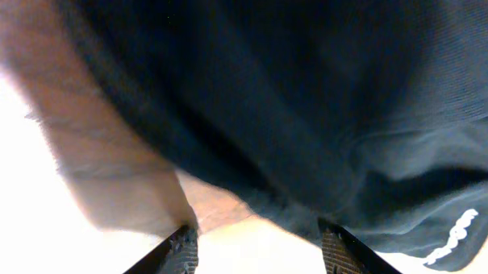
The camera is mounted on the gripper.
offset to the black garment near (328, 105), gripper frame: right by 1.0 inches, then up by 1.8 inches, then forward by 0.6 inches
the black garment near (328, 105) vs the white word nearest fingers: the black garment
